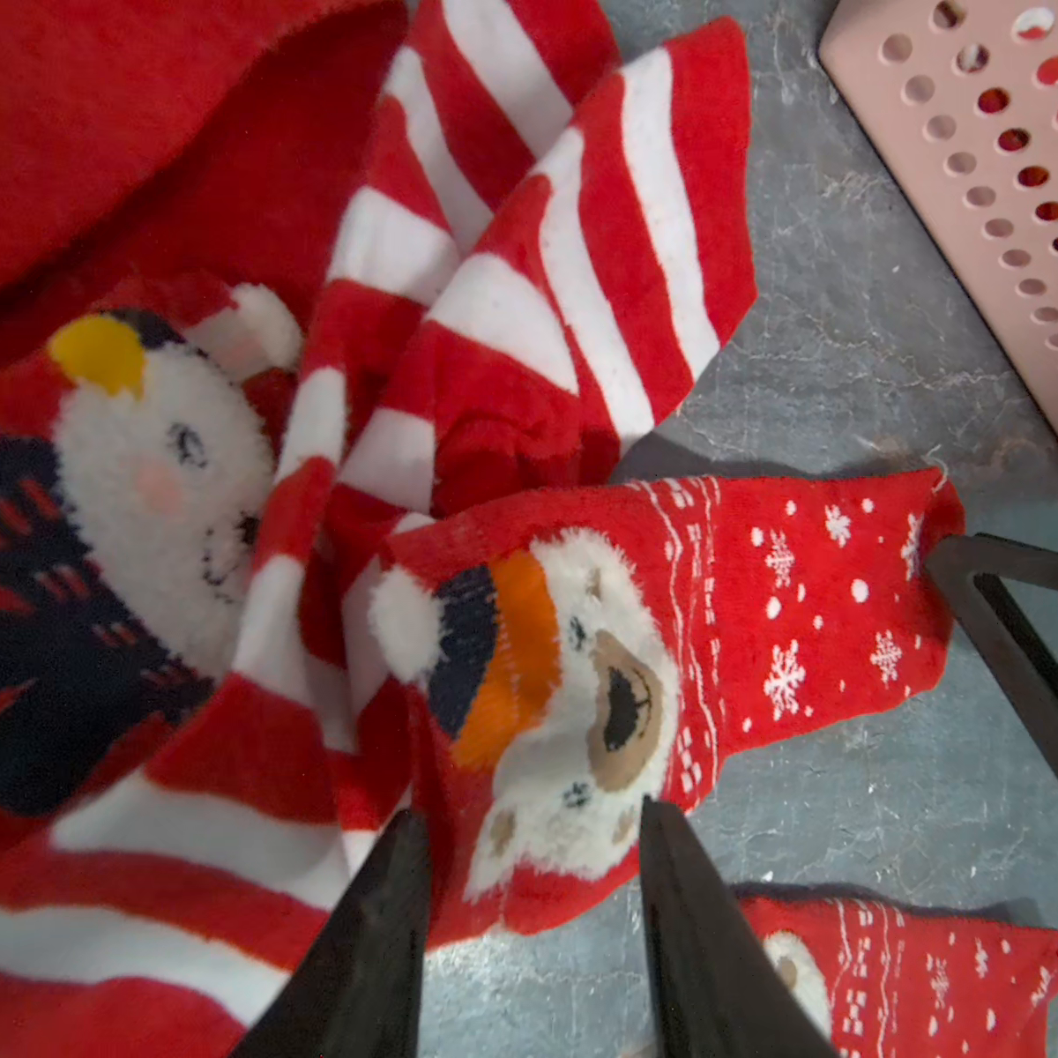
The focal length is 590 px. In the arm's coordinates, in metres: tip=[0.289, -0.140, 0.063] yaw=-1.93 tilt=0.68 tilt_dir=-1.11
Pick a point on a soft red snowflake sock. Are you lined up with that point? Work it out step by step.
Soft red snowflake sock: at (905, 982)
Spot straight below the gripper: (519, 838)
Offset right in the image ≈ 0.183 m
Offset up in the image ≈ -0.113 m
Image right, in the arm's axes = (cos(yaw), sin(yaw)) = (cos(-1.93), sin(-1.93)) = (-0.352, -0.936)
Image up, in the arm's axes = (-sin(yaw), cos(yaw)) = (0.936, -0.352)
Move = offset right * image right + offset up * image up = 0.183 * (-0.352, -0.936) + (-0.113) * (0.936, -0.352) = (-0.170, -0.132) m
New position = tip + move = (0.289, -0.140) + (-0.170, -0.132) = (0.119, -0.272) m
Length of the move = sqrt((-0.170)^2 + (-0.132)^2) = 0.215 m
Lined up (within 0.02 m)? 0.215 >= 0.02, so no
